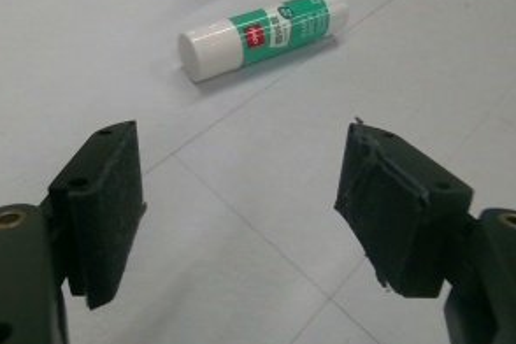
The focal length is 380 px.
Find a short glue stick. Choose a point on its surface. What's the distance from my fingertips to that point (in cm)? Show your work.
Where the fingertips would meet: pixel (232, 171), depth ≈ 10.8 cm
Short glue stick: pixel (227, 44), depth ≈ 18.9 cm
Forward = object depth - fingertip depth = 18.9 - 10.8 = 8.1 cm
Right of the fingertips ≈ 0.1 cm
Down from the fingertips ≈ -6.7 cm
Total distance = sqrt(forward^2 + right^2 + down^2) = sqrt(8.1^2 + 0.1^2 + (-6.7)^2) = 10.5 cm
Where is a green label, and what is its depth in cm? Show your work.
Location: (286, 25)
Opposite edges: (275, 7), (289, 50)
Size in the image = sqrt((289 - 275)^2 + (50 - 7)^2) = 45 px
Actual size ≈ 2.3 cm
Distance from the camera = focal length * actual size / size in the image = 380 * 2.3 / 45 = 19.4 cm
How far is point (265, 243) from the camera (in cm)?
15.8
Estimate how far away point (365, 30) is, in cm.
23.3
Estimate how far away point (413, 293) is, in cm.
8.5
